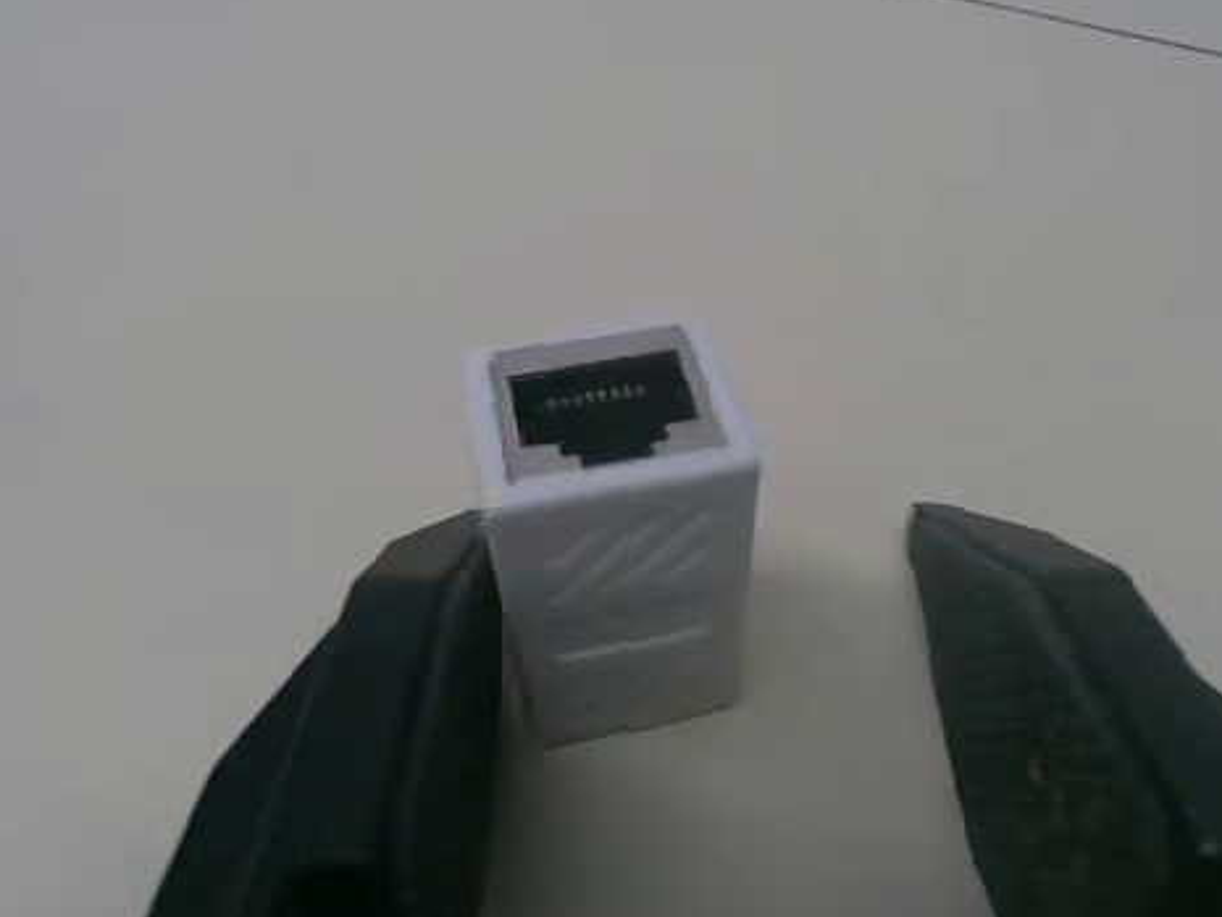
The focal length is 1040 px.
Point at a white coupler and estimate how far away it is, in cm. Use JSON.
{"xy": [616, 508], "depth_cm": 7.8}
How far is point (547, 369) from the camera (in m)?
0.08
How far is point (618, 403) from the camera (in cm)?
8.4
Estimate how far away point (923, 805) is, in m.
0.09
